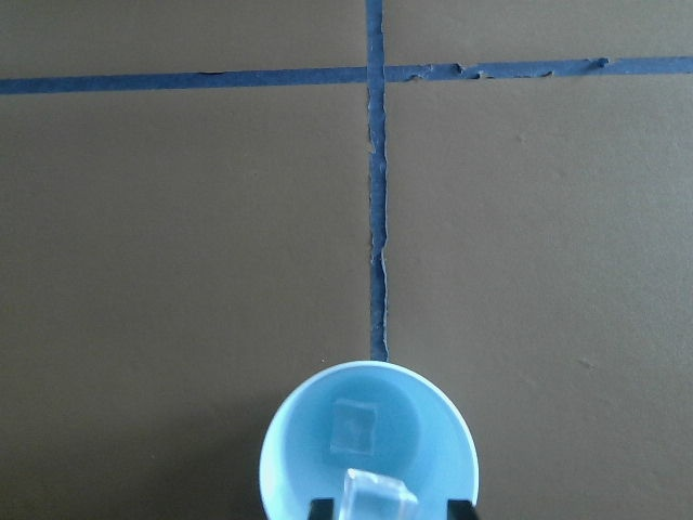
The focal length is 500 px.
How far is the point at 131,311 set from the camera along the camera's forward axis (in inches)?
10.78

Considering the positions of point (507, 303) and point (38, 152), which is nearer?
point (507, 303)

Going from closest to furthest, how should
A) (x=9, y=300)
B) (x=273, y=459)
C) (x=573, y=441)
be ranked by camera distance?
(x=273, y=459), (x=573, y=441), (x=9, y=300)

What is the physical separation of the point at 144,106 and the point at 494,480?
11.03 inches

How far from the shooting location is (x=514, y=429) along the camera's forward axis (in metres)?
0.256

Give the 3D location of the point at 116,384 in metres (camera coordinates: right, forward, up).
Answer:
(-0.124, 0.268, -0.067)

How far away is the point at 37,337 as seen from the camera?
10.78 inches

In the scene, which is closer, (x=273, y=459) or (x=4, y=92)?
(x=273, y=459)

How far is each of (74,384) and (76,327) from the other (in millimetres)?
30

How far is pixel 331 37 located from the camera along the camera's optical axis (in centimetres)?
29.3

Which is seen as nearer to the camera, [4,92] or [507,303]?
[507,303]

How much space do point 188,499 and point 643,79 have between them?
0.336 meters

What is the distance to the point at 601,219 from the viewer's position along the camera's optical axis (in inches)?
10.63

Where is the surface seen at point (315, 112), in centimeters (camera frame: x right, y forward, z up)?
(-1.8, 28.6, 8.4)

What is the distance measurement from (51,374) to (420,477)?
20.2cm

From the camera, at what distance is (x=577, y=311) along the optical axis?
0.864ft

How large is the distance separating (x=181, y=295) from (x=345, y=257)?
9.2 cm

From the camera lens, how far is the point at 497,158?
0.910 ft

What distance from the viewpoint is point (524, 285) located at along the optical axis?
26.7 cm

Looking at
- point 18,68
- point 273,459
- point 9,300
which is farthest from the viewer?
point 18,68

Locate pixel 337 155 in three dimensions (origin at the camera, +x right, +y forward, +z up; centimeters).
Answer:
(-0.6, 28.2, 5.8)

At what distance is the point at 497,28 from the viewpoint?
0.289 m

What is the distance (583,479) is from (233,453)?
17.8 centimetres
